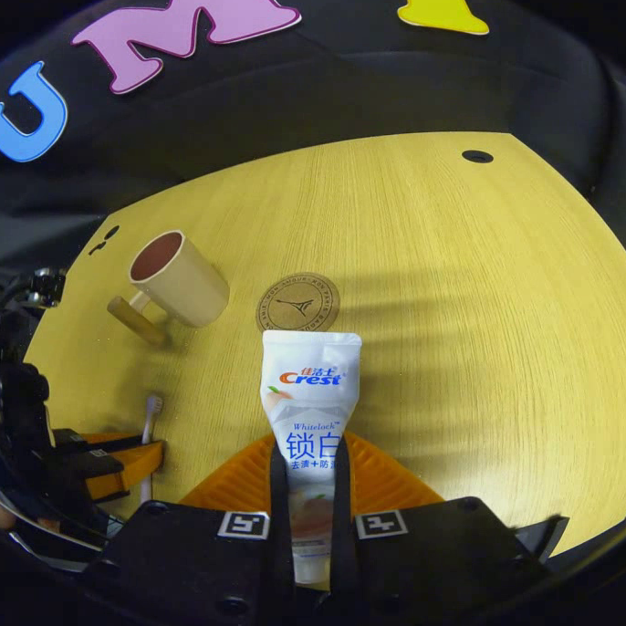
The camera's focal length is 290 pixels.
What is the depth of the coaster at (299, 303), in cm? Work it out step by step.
Real size ≈ 8.6 cm
Opposite edges: (261, 301), (339, 302)
Size in the image = √((339 − 261)² + (302 − 301)²) = 78 px
Distance from the camera = focal length × real size / size in the image = 290 × 8.6 / 78 = 32.0 cm
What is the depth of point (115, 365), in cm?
35.2
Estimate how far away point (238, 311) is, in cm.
32.8
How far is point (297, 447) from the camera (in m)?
0.117
